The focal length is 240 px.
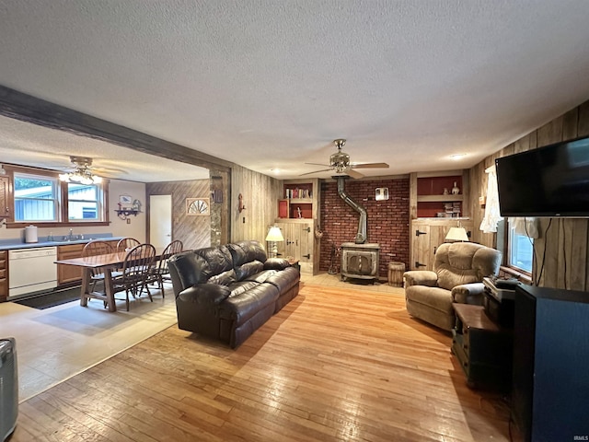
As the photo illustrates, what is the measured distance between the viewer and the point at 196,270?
3061 millimetres

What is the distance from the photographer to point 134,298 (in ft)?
13.4

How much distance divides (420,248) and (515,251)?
165 centimetres

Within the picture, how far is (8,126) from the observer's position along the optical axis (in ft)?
8.50

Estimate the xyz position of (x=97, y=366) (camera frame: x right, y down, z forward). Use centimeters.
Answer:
(-190, 139, 228)

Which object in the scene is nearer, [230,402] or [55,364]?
[230,402]

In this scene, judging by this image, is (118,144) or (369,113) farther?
(118,144)

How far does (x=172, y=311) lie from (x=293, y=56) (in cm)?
375

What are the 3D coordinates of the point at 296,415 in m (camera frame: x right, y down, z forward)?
(0.02, 1.42, 1.73)

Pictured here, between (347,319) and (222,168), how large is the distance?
3.18 metres

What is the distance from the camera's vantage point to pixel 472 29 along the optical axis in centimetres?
115

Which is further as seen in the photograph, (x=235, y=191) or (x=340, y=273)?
(x=340, y=273)

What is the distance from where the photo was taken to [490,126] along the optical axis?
8.14 feet

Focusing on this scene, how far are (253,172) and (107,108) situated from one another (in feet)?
10.4

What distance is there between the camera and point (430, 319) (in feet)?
10.0

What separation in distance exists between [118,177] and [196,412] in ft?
19.8

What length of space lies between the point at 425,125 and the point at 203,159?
9.99 feet

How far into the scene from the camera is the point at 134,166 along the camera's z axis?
184 inches

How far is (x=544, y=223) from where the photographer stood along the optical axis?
2.34 metres

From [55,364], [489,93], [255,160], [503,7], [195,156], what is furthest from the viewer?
[255,160]

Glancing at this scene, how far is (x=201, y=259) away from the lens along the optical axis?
323cm

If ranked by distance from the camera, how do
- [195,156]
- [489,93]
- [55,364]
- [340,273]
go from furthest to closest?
1. [340,273]
2. [195,156]
3. [55,364]
4. [489,93]

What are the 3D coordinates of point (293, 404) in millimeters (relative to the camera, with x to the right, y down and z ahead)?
(-11, 1423, 1833)
